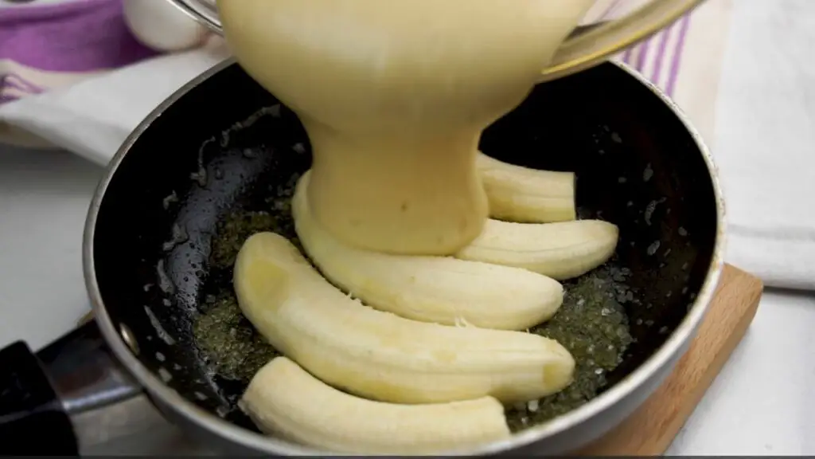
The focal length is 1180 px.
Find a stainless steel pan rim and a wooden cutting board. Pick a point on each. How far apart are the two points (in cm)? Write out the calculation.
Stainless steel pan rim: pixel (498, 446), depth ≈ 40.1 cm
Wooden cutting board: pixel (688, 372), depth ≈ 49.0 cm
Difference across the image ≈ 8.7 cm
Depth difference = 49.0 − 40.1 = 8.9 cm
Straight-line distance = √(difference across the image² + depth difference²) = √(8.7² + 8.9²) = 12.4 cm
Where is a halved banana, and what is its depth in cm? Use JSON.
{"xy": [385, 338], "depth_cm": 46.2}
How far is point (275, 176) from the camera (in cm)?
57.5
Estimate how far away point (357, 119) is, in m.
0.434
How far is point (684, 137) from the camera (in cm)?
51.5
